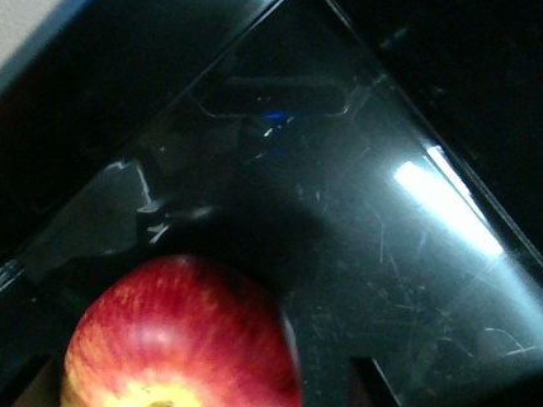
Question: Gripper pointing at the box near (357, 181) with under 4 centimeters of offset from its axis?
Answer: No

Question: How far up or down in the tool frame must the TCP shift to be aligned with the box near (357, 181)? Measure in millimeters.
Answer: Up by 67 millimeters

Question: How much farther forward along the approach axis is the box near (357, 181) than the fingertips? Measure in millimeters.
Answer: 22 millimeters

